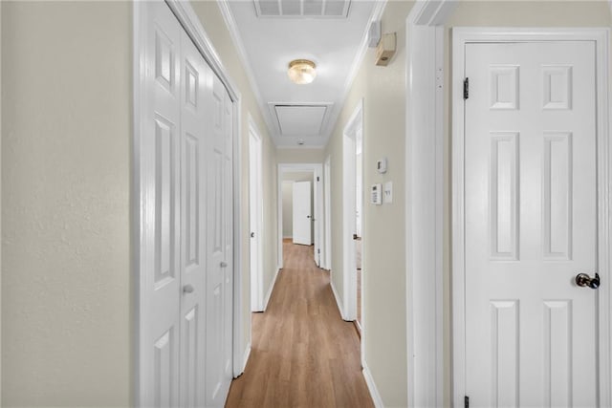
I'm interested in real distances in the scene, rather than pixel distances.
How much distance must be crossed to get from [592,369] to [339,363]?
1502 millimetres

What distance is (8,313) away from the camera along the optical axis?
495 millimetres

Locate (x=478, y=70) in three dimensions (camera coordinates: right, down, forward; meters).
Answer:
(0.78, -0.60, 1.29)

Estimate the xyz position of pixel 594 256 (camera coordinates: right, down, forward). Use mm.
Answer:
(1324, 242, 1312)

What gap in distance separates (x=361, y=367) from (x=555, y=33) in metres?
2.35

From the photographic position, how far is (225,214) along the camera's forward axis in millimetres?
1830

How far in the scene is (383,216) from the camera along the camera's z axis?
1.72 m

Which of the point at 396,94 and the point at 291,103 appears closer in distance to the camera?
the point at 396,94

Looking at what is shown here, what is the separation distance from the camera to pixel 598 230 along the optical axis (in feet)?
4.32

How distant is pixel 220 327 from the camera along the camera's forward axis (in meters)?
1.74

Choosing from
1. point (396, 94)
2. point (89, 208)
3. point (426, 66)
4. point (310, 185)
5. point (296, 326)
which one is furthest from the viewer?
point (310, 185)

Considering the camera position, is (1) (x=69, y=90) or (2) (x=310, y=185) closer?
(1) (x=69, y=90)

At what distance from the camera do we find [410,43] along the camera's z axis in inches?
48.3

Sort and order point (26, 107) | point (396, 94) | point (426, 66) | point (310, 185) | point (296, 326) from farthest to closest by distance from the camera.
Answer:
point (310, 185) → point (296, 326) → point (396, 94) → point (426, 66) → point (26, 107)

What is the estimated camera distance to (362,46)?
2109mm

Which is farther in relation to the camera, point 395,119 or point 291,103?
point 291,103

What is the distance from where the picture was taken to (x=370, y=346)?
204 cm

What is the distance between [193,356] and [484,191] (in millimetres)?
1531

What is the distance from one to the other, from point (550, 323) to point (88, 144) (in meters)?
1.89

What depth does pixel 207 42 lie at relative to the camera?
4.56 ft

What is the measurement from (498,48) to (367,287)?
1655 millimetres

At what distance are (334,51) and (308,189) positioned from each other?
5.58 m

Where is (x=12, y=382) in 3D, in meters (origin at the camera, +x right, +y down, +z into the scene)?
(-0.52, 0.32, 0.51)
